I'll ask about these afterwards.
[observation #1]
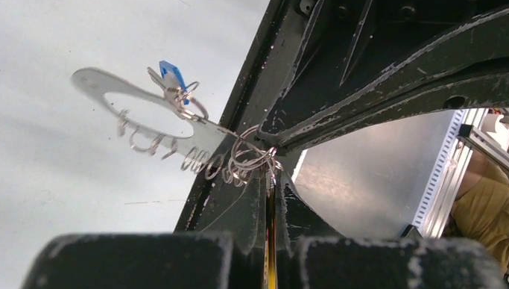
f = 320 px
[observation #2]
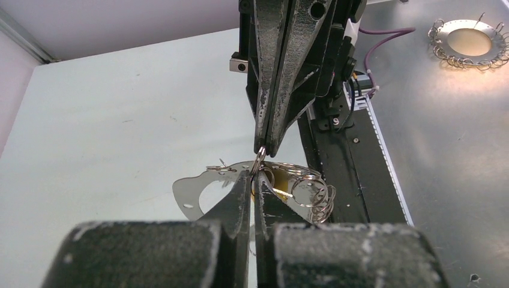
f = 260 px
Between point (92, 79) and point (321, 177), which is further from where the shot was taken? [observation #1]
Point (321, 177) is more distant.
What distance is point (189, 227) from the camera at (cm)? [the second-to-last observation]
Estimated at 45.5 cm.
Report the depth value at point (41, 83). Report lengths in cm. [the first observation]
The depth is 35.0 cm.
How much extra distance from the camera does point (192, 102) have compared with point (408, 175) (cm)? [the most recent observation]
Just about 14.1 cm.
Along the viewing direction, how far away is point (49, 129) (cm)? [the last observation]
Maybe 62.5 cm.
